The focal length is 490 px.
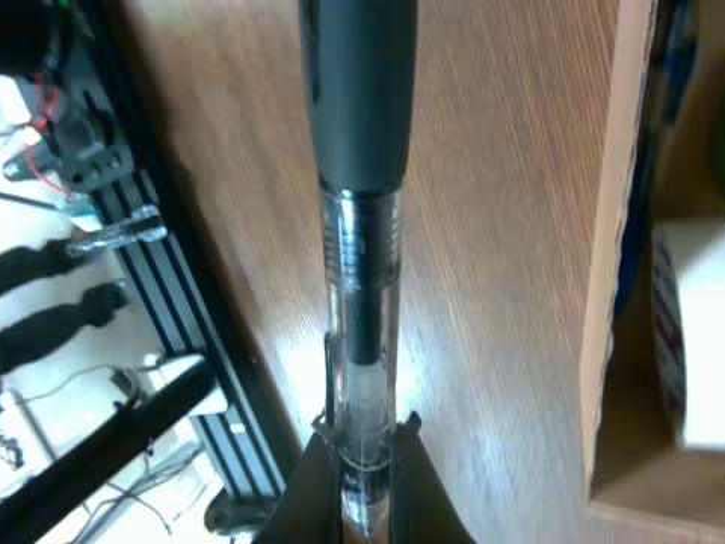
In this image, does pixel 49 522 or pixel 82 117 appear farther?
pixel 82 117

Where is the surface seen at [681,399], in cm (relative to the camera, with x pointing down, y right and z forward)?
(4.5, 11.3, 17.1)

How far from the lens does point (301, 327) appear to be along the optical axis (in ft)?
1.071

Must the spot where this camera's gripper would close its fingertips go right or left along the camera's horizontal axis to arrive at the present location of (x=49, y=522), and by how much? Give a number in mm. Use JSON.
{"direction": "left", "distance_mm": 152}

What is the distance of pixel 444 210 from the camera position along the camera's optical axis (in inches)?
10.34

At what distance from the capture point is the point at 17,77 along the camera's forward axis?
28.7cm

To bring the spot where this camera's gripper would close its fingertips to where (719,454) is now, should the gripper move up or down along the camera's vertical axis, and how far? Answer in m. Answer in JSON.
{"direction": "down", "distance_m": 0.038}

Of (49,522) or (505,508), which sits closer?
(49,522)

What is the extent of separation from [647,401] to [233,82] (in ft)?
0.904

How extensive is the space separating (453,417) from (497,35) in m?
0.216

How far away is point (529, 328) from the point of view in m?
0.267

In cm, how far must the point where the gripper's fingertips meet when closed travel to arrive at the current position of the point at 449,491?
26.4

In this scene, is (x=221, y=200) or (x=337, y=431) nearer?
(x=337, y=431)

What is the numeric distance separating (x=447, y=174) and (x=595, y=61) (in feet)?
0.274

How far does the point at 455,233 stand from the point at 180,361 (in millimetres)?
210

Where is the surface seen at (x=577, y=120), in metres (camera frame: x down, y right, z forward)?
(-0.070, 0.100, 0.225)

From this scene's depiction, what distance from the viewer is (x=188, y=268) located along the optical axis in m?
0.321

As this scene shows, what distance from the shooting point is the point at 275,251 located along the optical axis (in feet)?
1.027

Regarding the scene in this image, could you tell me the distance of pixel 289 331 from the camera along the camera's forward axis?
33.1cm

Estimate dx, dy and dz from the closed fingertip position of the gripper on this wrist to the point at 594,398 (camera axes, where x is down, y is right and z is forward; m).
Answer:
(0.008, 0.077, 0.069)

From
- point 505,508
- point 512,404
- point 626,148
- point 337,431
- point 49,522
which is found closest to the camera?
point 337,431

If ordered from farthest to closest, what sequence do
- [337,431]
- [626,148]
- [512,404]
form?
[512,404] > [626,148] > [337,431]

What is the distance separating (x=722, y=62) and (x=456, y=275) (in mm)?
150

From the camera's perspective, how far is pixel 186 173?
12.49 inches

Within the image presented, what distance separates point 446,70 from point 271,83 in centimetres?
10.0

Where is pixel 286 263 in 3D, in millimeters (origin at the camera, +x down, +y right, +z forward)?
(-5, -48, 313)

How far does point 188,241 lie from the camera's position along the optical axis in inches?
12.76
